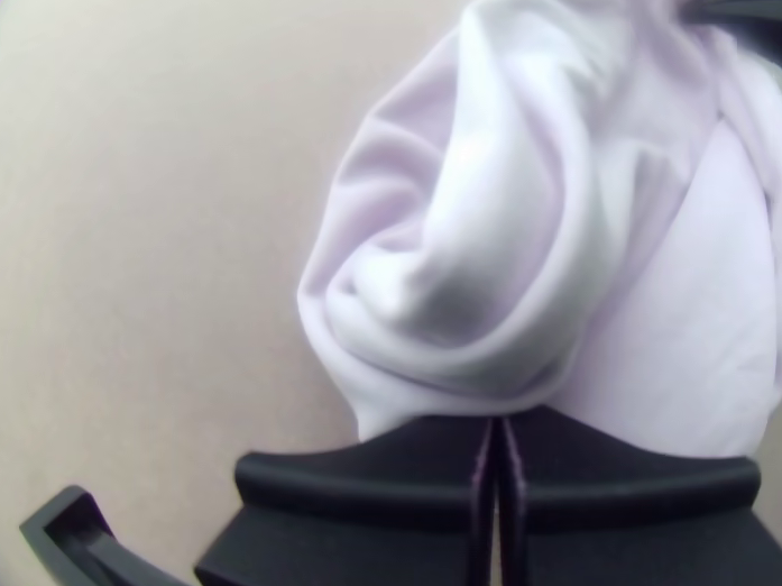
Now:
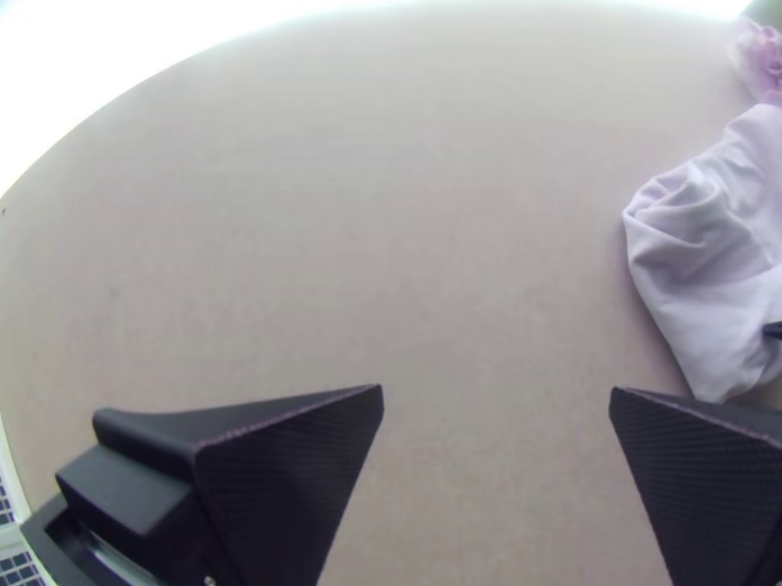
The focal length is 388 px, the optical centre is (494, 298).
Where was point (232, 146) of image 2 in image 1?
out of view
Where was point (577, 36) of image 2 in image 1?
out of view
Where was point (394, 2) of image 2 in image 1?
out of view
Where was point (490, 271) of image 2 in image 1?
out of view
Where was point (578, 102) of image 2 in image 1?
out of view
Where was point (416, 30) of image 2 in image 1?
out of view
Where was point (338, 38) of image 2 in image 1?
out of view
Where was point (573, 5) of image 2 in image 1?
out of view
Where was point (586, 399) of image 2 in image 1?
out of view
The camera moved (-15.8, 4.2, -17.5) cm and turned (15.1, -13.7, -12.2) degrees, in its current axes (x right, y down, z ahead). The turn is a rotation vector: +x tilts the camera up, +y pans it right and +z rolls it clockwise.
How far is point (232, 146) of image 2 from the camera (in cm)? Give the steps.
Match in image 1: out of view, so can't triangulate
Depth by eye: about 19.9 cm
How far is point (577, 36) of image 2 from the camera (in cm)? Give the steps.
Match in image 1: out of view, so can't triangulate
Depth by eye: about 32.5 cm
